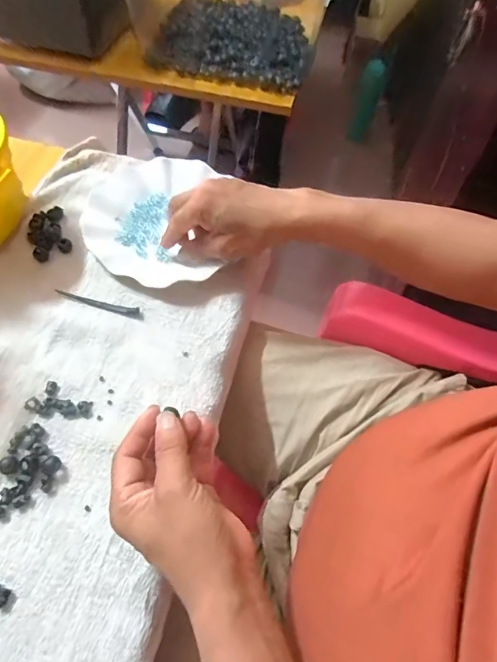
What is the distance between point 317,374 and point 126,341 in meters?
0.20

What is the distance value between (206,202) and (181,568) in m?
0.30

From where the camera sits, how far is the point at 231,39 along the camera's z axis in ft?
2.45

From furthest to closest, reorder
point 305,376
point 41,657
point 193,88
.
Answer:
point 193,88 > point 305,376 > point 41,657

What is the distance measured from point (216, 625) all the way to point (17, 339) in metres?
0.31

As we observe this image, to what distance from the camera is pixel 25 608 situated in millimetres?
326

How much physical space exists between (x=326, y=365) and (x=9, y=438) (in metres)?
0.31

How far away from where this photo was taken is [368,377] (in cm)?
47.1

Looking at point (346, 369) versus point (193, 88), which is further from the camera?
point (193, 88)

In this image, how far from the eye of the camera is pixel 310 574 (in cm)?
33.5

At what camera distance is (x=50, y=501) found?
0.36 metres

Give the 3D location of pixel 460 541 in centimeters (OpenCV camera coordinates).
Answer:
(12.0, 11.9, 25.6)

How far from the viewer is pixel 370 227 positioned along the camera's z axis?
0.46m

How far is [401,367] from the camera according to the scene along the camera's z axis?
1.595 feet

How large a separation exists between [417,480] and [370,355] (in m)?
0.22

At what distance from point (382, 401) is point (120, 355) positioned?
0.27 m

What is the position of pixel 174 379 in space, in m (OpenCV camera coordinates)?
(-0.070, 0.047, 0.426)

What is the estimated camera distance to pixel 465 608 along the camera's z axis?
0.24m

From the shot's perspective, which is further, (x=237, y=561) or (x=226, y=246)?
(x=226, y=246)

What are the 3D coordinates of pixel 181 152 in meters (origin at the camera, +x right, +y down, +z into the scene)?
(-0.206, -0.552, 1.398)

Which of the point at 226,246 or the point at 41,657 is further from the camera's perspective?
the point at 226,246

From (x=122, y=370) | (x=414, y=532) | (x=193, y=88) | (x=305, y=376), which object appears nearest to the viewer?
(x=414, y=532)

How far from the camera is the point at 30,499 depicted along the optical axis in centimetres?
36.3
